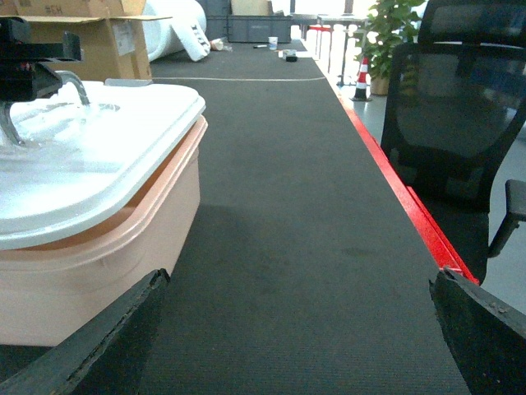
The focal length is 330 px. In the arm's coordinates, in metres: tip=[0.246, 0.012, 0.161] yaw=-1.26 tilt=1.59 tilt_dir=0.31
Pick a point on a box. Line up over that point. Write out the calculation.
Box: pixel (99, 246)
Going straight down, the gripper lands: below the image
Gap right in the image ~ -0.123 m
Gap up in the image ~ 0.098 m
Image right, in the arm's axes = (cos(yaw), sin(yaw)) = (cos(-1.26), sin(-1.26)) = (0.306, -0.952)
Image up, in the arm's axes = (-sin(yaw), cos(yaw)) = (0.952, 0.306)
Move = gap right * image right + gap up * image up = -0.123 * (0.306, -0.952) + 0.098 * (0.952, 0.306) = (0.056, 0.147) m
New position = tip + move = (0.246, 0.012) + (0.056, 0.147) = (0.302, 0.159) m
Length of the move = sqrt(0.056**2 + 0.147**2) = 0.157 m
Lined up already (within 0.02 m)? 0.157 >= 0.02, so no
